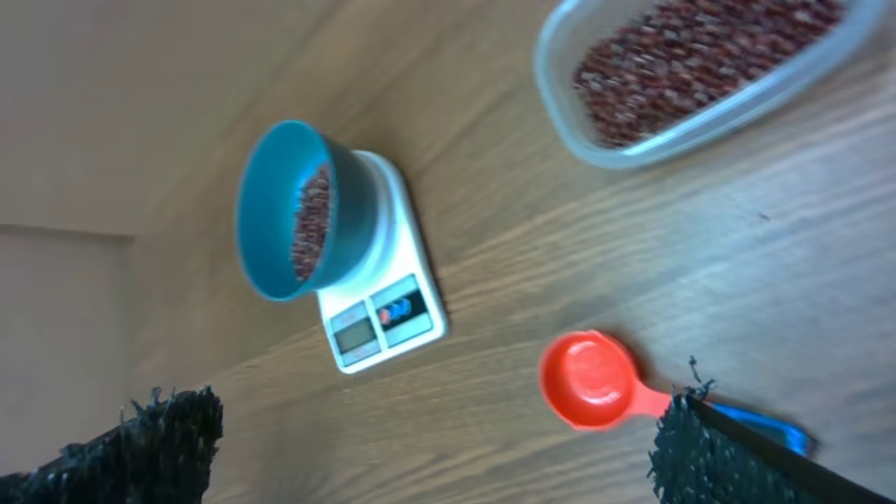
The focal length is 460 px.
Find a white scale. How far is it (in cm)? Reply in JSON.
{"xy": [381, 307], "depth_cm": 44.6}
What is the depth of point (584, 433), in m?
0.331
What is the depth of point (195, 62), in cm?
59.9
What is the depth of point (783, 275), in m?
0.261
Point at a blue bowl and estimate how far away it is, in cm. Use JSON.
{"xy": [294, 149], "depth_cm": 45.7}
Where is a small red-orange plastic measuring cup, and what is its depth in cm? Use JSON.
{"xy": [595, 392], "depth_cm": 31.1}
